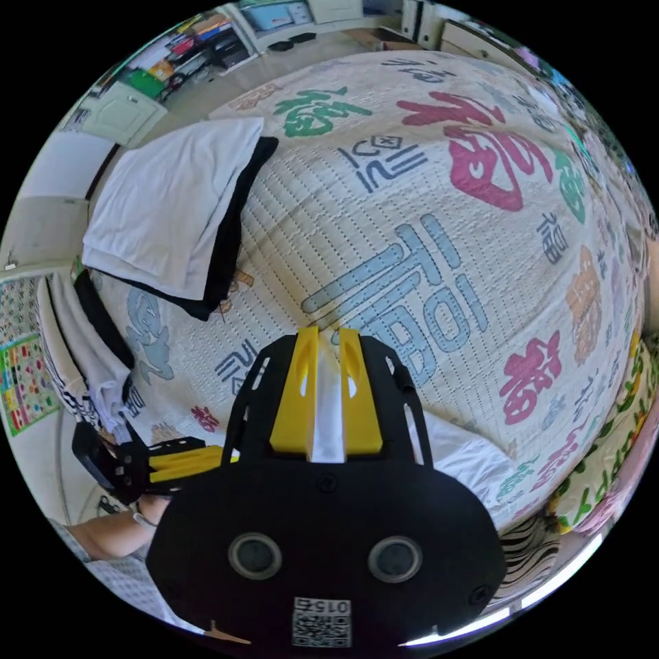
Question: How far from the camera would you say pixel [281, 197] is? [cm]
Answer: 15.3 cm

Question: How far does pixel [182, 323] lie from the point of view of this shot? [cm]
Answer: 20.2 cm

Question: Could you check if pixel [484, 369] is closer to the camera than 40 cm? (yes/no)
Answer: yes

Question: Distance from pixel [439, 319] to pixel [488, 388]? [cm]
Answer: 11.5 cm

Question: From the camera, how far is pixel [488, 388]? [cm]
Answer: 18.0 cm

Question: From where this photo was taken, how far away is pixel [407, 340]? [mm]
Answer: 179 mm

